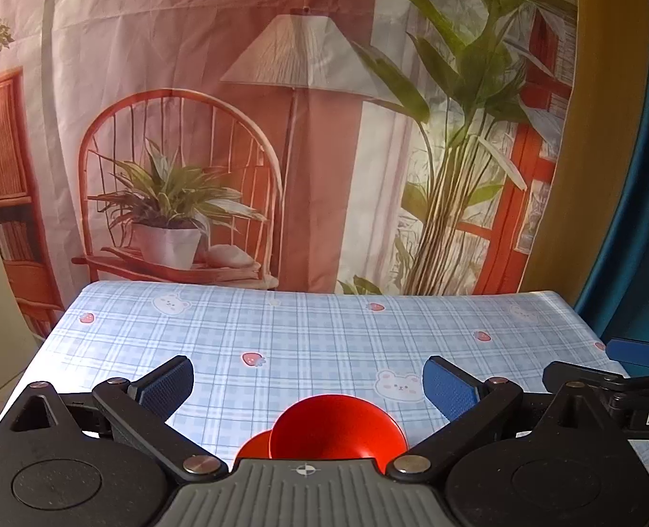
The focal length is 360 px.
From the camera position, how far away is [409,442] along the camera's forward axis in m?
0.355

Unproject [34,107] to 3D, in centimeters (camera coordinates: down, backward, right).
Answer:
(-31.9, -47.8, -57.0)

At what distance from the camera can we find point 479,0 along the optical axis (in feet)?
1.404

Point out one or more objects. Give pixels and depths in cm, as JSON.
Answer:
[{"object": "red bowl", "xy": [337, 427], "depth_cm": 31.6}, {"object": "orange plate", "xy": [252, 447], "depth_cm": 29.7}]

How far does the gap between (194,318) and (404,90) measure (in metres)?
0.484

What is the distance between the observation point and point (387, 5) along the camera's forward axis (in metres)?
0.442

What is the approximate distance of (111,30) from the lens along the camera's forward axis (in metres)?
0.431

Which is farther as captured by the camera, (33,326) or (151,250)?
(33,326)

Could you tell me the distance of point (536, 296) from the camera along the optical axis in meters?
0.658

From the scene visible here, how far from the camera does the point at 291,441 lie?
29.0 centimetres

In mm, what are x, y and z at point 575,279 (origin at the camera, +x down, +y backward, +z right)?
(37, -741, 643)

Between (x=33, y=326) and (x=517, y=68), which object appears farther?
(x=33, y=326)

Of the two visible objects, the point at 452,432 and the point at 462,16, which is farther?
the point at 462,16

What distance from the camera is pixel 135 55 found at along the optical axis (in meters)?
0.460

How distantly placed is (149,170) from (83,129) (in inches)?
6.55

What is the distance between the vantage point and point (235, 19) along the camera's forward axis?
1.466ft

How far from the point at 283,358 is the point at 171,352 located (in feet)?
0.496

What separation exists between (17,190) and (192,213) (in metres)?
0.456
